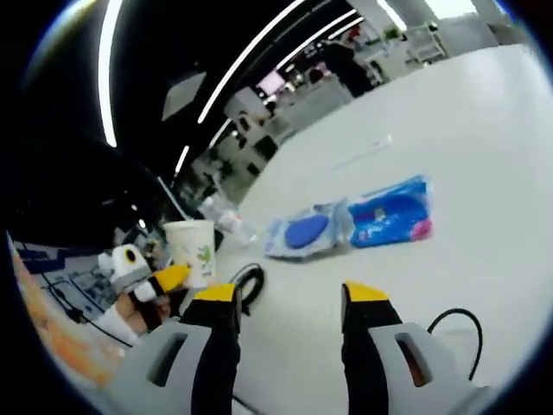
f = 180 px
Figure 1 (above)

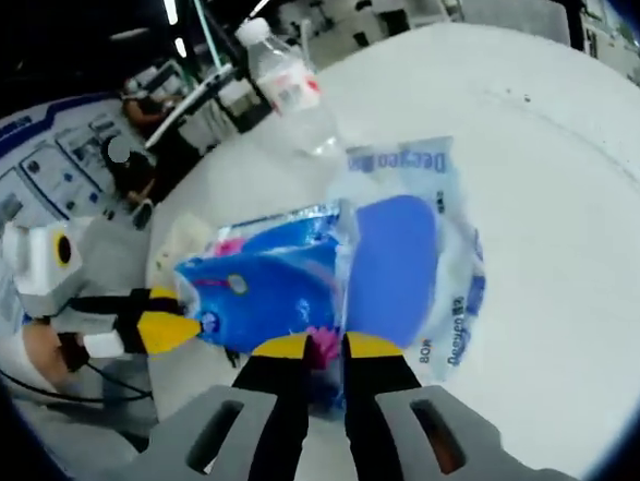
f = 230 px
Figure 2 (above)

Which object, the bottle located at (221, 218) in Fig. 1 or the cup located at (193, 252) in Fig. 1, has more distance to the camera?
the bottle
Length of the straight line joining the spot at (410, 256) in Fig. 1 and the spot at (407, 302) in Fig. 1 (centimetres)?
5.9 centimetres
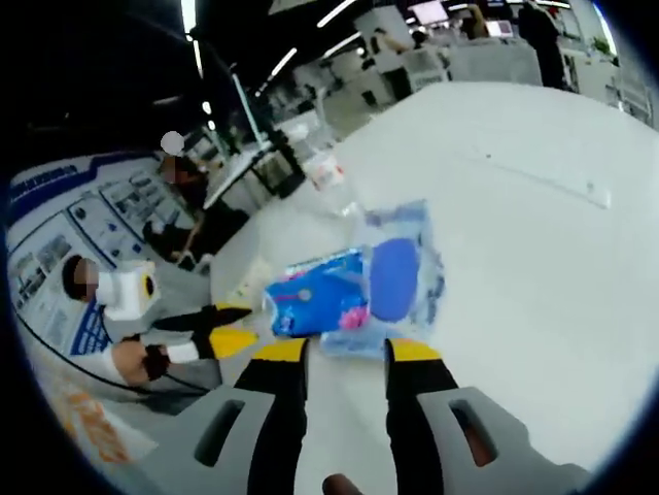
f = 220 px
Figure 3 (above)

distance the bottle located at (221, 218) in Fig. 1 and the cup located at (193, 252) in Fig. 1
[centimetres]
29.3 centimetres
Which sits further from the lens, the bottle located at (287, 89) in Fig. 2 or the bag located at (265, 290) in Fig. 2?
the bottle
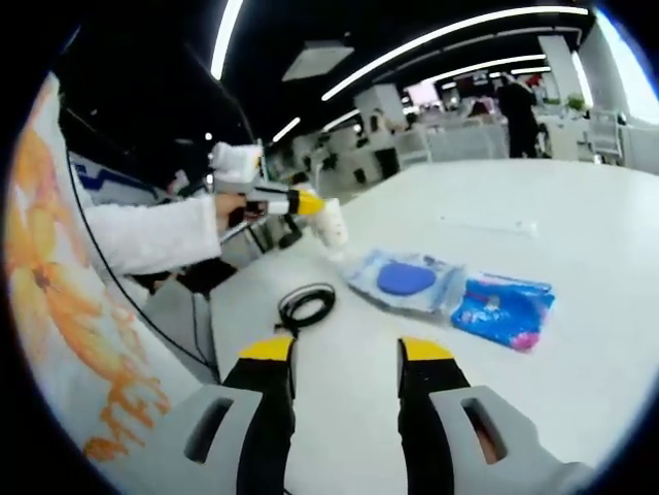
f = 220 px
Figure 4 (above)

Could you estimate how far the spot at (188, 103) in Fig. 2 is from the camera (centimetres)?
38.2 centimetres
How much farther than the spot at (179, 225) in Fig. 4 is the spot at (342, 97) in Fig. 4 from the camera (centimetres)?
358.0 centimetres
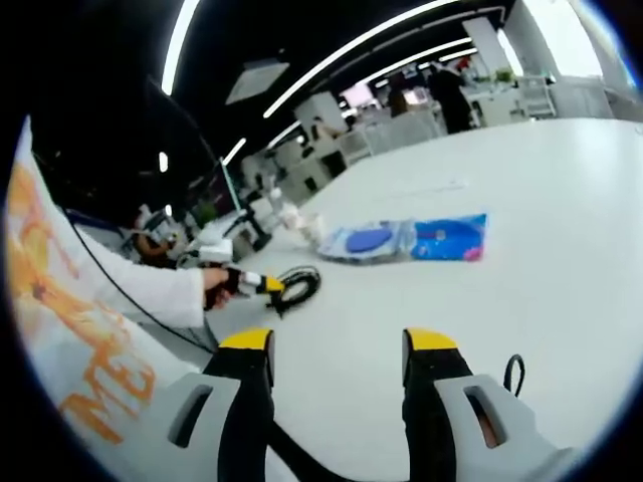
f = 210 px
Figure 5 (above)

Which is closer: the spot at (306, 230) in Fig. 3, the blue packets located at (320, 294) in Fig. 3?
the blue packets located at (320, 294) in Fig. 3
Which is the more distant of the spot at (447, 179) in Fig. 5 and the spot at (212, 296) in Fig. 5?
the spot at (447, 179) in Fig. 5
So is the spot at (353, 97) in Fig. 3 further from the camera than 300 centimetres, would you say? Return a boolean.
true
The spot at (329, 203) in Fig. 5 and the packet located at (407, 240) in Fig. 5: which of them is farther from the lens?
the spot at (329, 203) in Fig. 5
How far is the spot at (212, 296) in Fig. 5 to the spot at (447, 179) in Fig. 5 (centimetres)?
60.4 centimetres
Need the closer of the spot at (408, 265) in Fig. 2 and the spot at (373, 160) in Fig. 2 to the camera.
the spot at (408, 265) in Fig. 2
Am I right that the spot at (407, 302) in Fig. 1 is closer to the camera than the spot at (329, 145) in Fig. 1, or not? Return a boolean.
true
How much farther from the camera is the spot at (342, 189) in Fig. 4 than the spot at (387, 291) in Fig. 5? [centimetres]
423.9 centimetres
